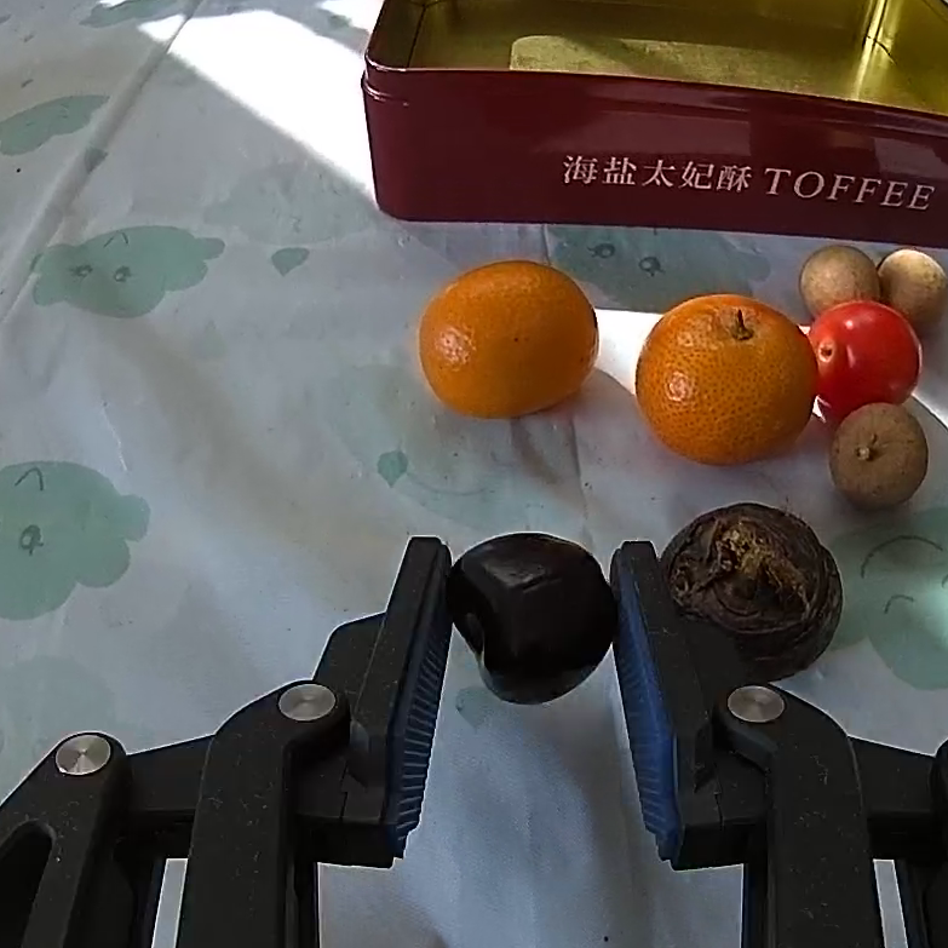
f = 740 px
Compare the small dark round fruit at (x=533, y=609) and the orange at (x=728, y=374). Which is longer in real life?
the orange
Across the image, toward the orange at (x=728, y=374), which way does the small dark round fruit at (x=533, y=609) need to go? Left or right?
right
What depth direction, closer to the camera or farther from it, takes the orange at (x=728, y=374) to the red toffee tin at (x=539, y=41)?
farther
If the robot picked up the red toffee tin at (x=539, y=41) and set it down at the small dark round fruit at (x=533, y=609), would the object move farther from the camera or closer to the camera?
closer
is the orange at (x=728, y=374) down or up from the red toffee tin at (x=539, y=41) in the photo? one word answer
down
Getting the orange at (x=728, y=374) to the red toffee tin at (x=539, y=41) means moving it which way on screen, right or left?
left
